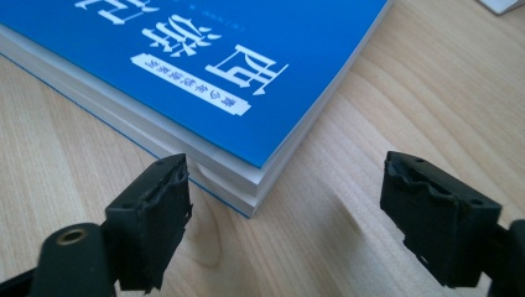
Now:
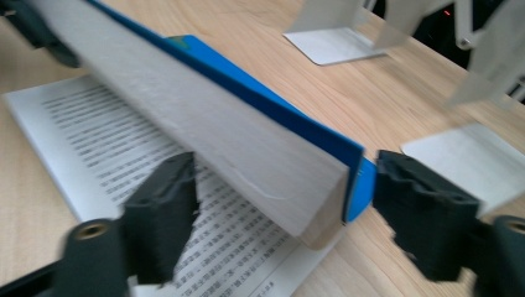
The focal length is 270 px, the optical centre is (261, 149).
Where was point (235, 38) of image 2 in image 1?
out of view
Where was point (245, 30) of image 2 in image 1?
out of view
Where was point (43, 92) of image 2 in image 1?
out of view
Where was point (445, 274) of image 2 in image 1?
on the gripper
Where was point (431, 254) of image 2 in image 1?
on the gripper
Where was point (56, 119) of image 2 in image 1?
out of view
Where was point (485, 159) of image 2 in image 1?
out of view
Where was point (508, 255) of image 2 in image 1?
on the gripper
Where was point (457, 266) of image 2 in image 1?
on the gripper
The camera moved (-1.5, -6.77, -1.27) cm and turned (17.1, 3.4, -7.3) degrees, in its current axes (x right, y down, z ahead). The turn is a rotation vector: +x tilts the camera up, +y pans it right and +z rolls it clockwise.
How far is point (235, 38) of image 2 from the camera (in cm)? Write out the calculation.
Same point in image 1: out of view, so can't triangulate
Depth by eye ≈ 35.2 cm
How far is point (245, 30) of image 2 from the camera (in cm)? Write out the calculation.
Same point in image 1: out of view, so can't triangulate
Depth by eye ≈ 37.2 cm
